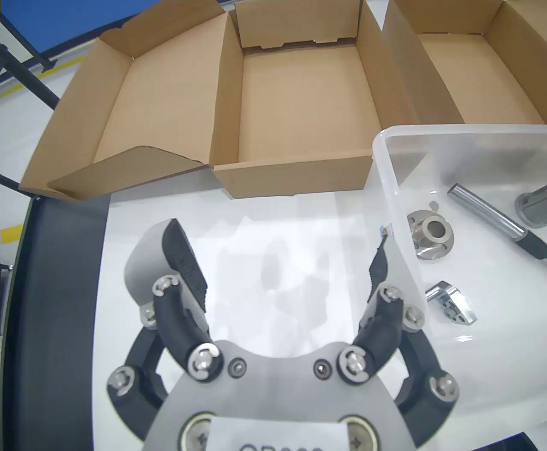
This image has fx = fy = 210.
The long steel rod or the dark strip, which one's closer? In the depth comparison of the dark strip and the long steel rod, the closer one is the long steel rod.
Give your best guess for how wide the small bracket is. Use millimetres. To grasp the small bracket, the gripper must open about 26mm.
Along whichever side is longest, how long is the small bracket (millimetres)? Physically, the small bracket is about 48mm in length.
